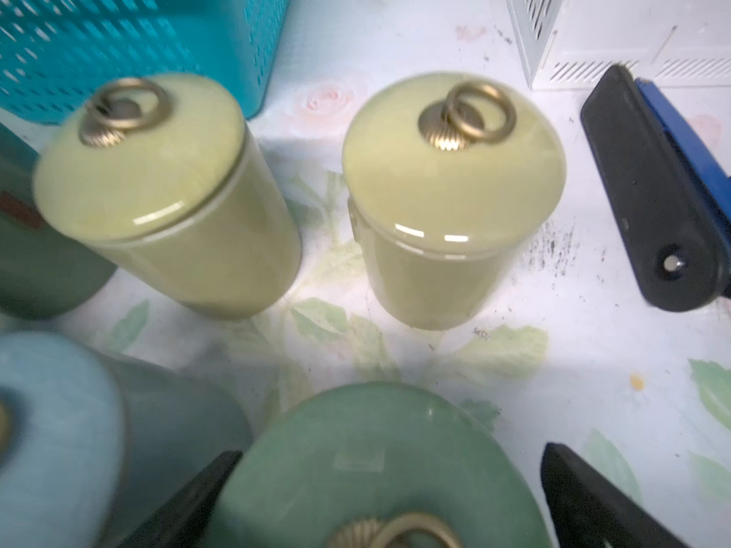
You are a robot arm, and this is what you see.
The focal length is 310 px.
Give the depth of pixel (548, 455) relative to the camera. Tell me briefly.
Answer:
The depth of pixel (548, 455) is 87 mm.
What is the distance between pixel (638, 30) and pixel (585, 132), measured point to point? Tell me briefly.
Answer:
distance from pixel (638, 30) to pixel (585, 132) is roughly 63 mm
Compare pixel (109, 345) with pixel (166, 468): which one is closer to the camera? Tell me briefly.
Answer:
Comparing pixel (109, 345) with pixel (166, 468), the nearer to the camera is pixel (166, 468).
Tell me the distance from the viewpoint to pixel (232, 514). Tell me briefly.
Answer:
Pixel (232, 514) appears at a camera distance of 67 mm.
